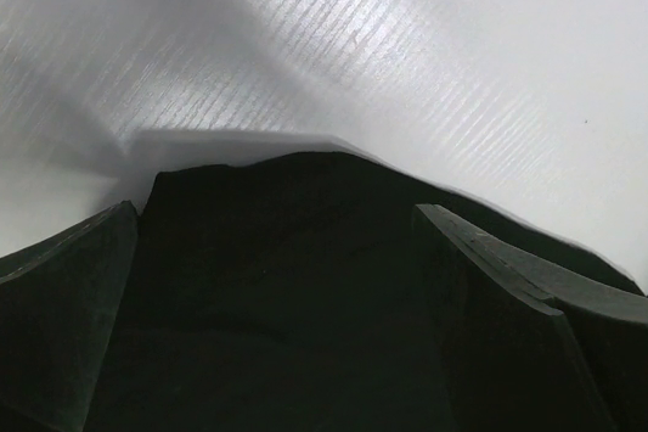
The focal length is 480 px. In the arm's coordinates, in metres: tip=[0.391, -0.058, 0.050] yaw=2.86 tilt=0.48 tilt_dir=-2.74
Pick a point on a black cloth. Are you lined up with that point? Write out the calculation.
Black cloth: pixel (282, 273)
Where the gripper would land: (246, 162)
Error right in the picture ≈ 0.012 m
Error up in the picture ≈ -0.063 m
Picture right, in the arm's axes = (cos(yaw), sin(yaw)) = (cos(2.86), sin(2.86)) = (-0.961, 0.278)
Picture up, in the arm's axes = (-sin(yaw), cos(yaw)) = (-0.278, -0.961)
Move = error right × picture right + error up × picture up = 0.012 × (-0.961, 0.278) + (-0.063) × (-0.278, -0.961) = (0.006, 0.064) m
Goal = tip + move = (0.391, -0.058) + (0.006, 0.064) = (0.397, 0.006) m
Distance to move = √(0.006² + 0.064²) = 0.064 m
Lined up (within 0.02 m)? 0.064 ≥ 0.02, so no
